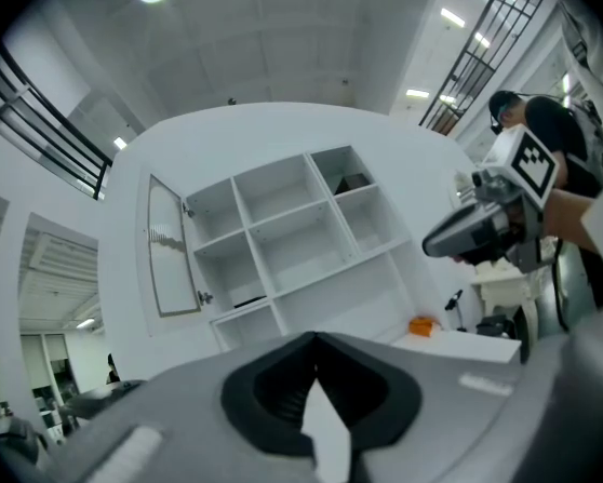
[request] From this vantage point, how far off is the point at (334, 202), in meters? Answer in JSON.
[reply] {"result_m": 0.735}
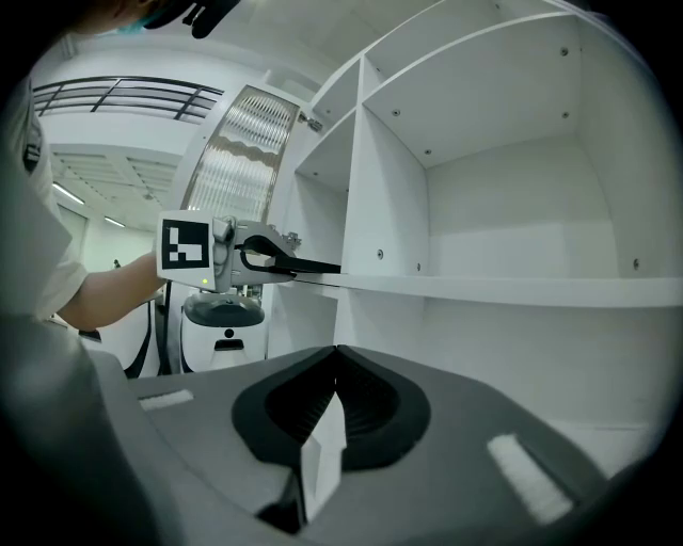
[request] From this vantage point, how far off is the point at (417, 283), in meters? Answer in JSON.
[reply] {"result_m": 0.120}
